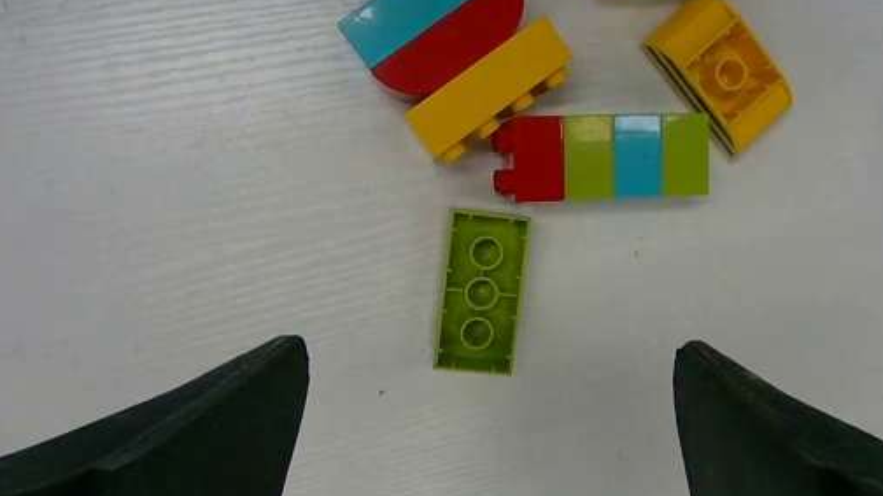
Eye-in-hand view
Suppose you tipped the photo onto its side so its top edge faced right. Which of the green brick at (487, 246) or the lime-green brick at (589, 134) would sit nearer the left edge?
the green brick
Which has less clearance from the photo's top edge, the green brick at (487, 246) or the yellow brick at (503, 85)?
the yellow brick
